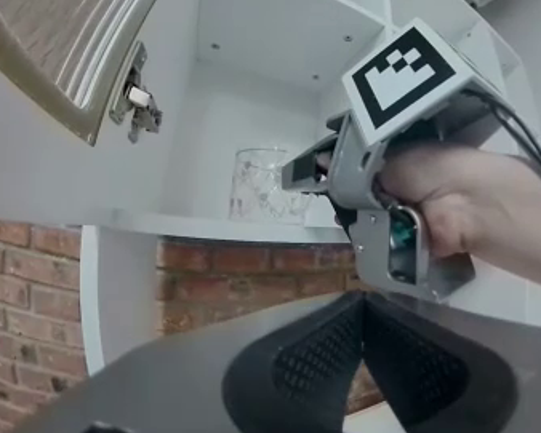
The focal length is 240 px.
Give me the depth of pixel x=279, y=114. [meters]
roughly 0.475 m
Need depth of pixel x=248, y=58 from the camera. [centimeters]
roughly 41.3 cm
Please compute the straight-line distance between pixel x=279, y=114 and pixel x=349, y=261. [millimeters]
roughly 382 mm
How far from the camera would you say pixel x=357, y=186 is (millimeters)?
roughly 125 mm
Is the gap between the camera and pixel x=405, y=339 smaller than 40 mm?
no
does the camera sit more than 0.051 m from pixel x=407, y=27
yes
